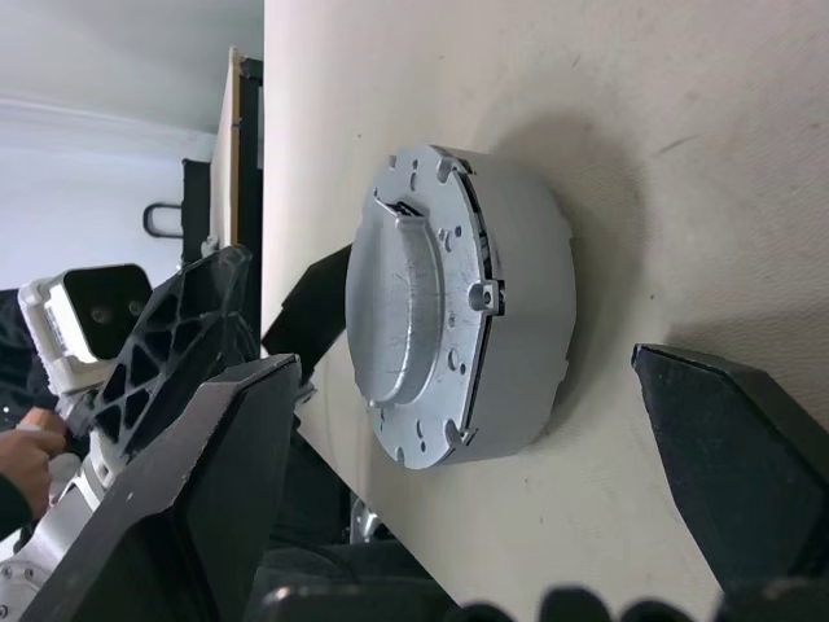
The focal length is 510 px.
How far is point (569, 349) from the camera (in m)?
0.126
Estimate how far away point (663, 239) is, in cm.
10.5
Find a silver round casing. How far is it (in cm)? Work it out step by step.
Location: (461, 281)
Endpoints: (460, 152), (460, 461)
Apparent size = 461 - 152 = 309 px
True size: about 6.9 cm
Depth = focal length * true size / apparent size = 510 * 6.9 / 309 = 11.4 cm
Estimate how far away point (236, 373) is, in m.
0.085
